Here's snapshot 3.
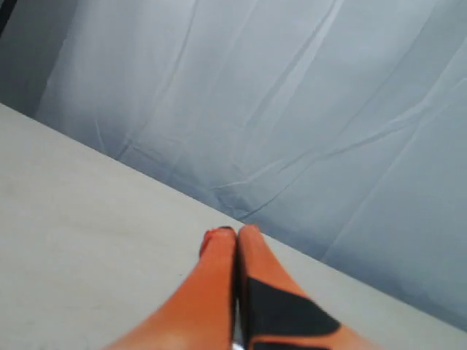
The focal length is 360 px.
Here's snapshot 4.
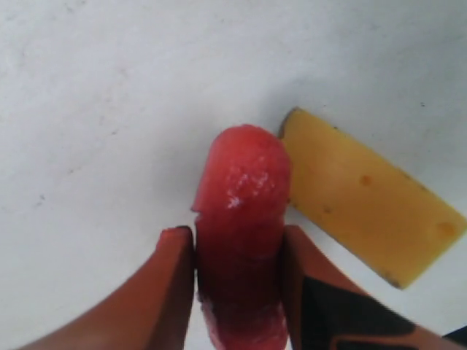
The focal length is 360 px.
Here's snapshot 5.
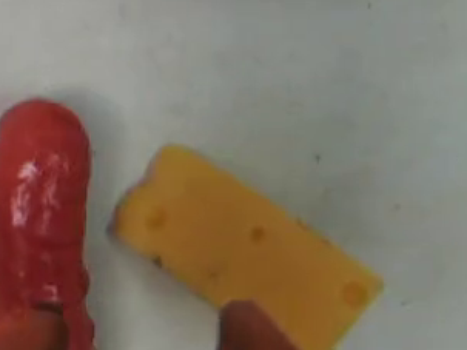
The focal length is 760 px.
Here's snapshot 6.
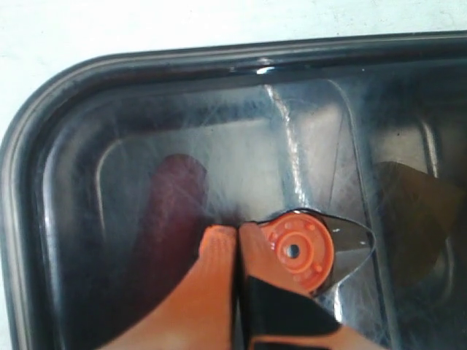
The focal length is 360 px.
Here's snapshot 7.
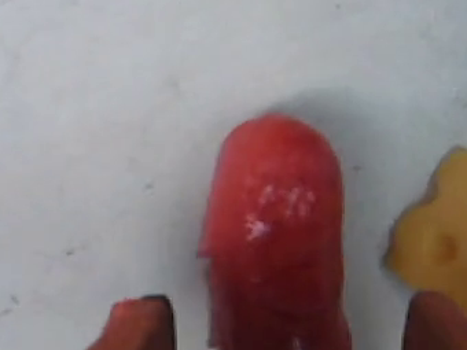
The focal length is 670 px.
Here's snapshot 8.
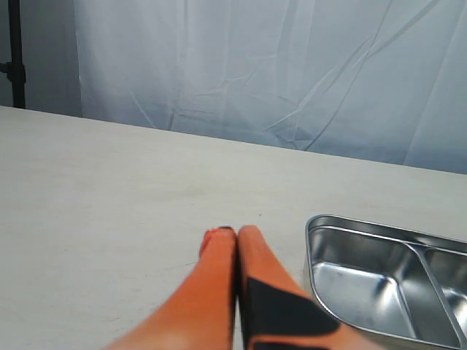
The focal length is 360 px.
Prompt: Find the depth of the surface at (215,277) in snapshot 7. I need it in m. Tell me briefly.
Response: About 0.132 m from the camera.

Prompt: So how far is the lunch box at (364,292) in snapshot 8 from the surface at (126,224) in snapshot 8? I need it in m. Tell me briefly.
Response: Looks like 0.279 m.

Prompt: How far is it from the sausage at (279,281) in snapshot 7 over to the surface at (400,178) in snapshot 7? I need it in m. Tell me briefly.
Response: My estimate is 0.040 m.

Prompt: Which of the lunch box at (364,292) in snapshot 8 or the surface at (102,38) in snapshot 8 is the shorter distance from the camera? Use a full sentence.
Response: The lunch box at (364,292) in snapshot 8 is the nearer one.

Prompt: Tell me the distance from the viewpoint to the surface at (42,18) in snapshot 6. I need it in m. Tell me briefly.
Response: The surface at (42,18) in snapshot 6 sits about 0.149 m away.

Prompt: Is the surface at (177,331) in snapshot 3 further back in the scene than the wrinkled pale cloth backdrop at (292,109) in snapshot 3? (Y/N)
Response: N

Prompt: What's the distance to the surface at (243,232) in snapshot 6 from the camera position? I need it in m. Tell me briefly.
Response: Close to 0.110 m.

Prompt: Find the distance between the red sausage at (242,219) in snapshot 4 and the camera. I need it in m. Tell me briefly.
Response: Approximately 0.096 m.

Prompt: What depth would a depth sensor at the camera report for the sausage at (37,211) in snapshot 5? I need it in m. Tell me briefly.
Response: I'd estimate 0.181 m.

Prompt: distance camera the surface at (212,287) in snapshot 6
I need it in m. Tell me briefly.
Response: 0.080 m or so.

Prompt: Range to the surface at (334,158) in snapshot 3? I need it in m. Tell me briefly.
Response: 0.736 m from the camera.

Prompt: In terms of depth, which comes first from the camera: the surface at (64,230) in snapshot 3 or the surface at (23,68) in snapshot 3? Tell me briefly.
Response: The surface at (64,230) in snapshot 3.

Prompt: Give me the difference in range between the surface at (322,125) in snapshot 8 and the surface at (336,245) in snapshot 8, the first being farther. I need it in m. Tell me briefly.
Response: by 0.325 m

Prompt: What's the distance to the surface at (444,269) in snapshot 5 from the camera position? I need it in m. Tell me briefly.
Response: It's about 0.293 m away.

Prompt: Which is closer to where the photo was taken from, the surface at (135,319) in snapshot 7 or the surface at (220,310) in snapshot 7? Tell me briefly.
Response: The surface at (135,319) in snapshot 7 is closest.

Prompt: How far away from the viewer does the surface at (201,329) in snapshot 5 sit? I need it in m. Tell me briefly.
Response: The depth is 0.242 m.

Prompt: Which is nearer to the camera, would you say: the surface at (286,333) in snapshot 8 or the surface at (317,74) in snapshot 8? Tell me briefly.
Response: Closer: the surface at (286,333) in snapshot 8

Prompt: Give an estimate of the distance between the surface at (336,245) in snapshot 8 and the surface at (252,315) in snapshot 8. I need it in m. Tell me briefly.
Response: My estimate is 0.364 m.

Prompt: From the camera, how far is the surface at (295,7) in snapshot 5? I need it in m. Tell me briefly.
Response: I'd estimate 0.234 m.

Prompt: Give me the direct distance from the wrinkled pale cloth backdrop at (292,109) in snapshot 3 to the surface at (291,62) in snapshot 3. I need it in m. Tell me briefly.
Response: 0.090 m or so.

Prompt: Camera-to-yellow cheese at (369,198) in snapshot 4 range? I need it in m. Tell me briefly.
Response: Roughly 0.120 m from the viewpoint.

